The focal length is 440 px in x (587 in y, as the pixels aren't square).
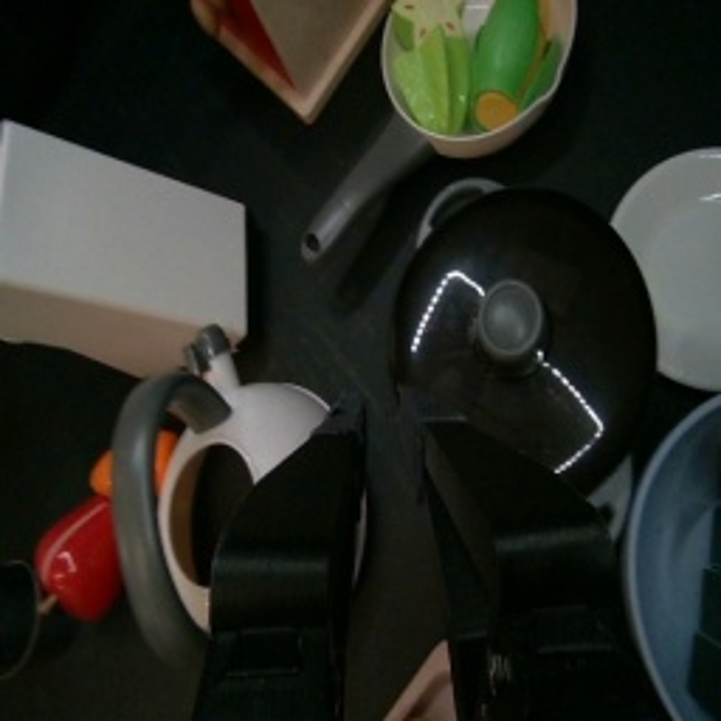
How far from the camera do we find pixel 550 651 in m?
0.067

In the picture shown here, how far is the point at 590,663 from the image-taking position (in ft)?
0.217

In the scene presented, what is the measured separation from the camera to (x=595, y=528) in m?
0.073

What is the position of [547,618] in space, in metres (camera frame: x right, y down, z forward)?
(0.030, 0.032, 0.071)

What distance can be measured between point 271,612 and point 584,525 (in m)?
0.053

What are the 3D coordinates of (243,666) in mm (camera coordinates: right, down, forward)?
(-18, 36, 68)

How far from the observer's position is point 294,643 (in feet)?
0.230

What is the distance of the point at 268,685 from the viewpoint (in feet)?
0.216

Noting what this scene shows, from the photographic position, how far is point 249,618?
0.070m

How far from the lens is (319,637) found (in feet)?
0.231

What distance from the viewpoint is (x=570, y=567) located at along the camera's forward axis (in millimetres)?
71

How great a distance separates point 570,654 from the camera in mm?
67

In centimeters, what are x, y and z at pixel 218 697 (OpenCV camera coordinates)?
(-2.1, 3.8, 6.5)
